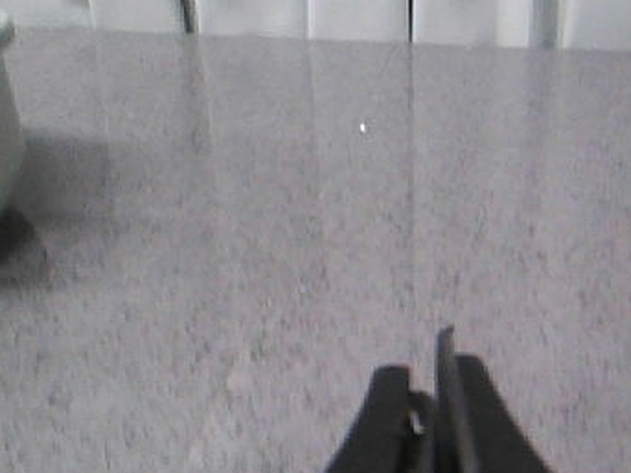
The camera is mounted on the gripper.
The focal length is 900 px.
I'd like to know the distance between the surface at column 560, row 341 and the surface at column 298, row 464. (in millimetres) Roughly is fine. Digits only. -> 125
Estimate the distance that separates the surface at column 89, row 229 and the surface at column 341, row 402. (in millimetres) Roughly is fine. Digits only. -> 199
How far is the surface at column 378, row 413 from where the picture was taken in millimetres? Roughly is fine. Digits only. -> 99
From where this photo was taken, how far away is the surface at column 560, row 341 in millimetres? Roughly is fine. Digits only. -> 375
Can you tell how far the surface at column 341, row 402 is from the camera in millimetres? Roughly is fine. Digits only. -> 350
